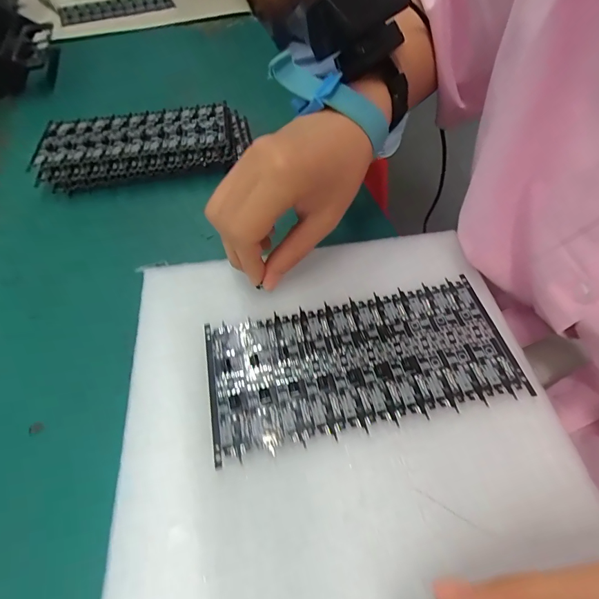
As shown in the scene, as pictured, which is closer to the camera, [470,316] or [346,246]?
[470,316]

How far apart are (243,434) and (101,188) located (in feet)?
0.830

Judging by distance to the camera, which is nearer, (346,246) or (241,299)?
(241,299)

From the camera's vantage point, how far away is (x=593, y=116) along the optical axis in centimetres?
17.1

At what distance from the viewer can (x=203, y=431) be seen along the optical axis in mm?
200

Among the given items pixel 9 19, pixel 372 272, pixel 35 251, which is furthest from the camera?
pixel 9 19

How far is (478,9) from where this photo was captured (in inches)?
9.83

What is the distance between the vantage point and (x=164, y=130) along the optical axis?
13.33 inches

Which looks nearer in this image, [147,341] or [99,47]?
[147,341]

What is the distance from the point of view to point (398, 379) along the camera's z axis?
0.208 meters

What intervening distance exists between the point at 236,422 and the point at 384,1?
265 millimetres

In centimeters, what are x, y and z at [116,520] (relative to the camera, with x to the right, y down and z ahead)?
(-8.2, 9.9, 17.4)

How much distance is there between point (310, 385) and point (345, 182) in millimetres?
117

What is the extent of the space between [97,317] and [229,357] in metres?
0.107

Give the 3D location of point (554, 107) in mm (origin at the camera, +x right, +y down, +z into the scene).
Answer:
(118, -89, 181)

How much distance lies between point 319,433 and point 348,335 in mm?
59

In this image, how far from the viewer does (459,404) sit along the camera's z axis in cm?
19.9

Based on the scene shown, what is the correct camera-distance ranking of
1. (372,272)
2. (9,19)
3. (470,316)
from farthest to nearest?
(9,19) → (372,272) → (470,316)

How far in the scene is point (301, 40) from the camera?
74.3 centimetres

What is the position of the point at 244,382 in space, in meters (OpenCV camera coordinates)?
(-0.030, 0.045, 0.210)

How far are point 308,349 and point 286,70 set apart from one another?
0.564 ft

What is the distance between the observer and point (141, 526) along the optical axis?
172mm

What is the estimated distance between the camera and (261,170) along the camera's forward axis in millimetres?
203
